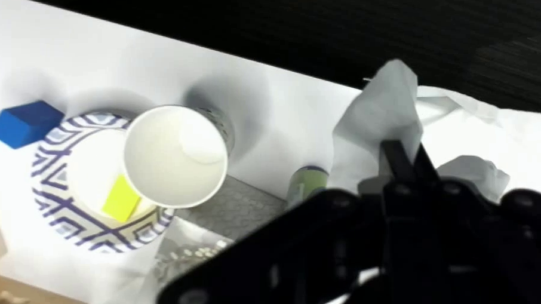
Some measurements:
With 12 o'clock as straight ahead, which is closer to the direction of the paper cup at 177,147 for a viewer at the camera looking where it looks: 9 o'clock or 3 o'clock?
9 o'clock
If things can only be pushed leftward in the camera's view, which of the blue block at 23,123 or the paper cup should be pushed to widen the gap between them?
the blue block
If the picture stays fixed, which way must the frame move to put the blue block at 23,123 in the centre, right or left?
left
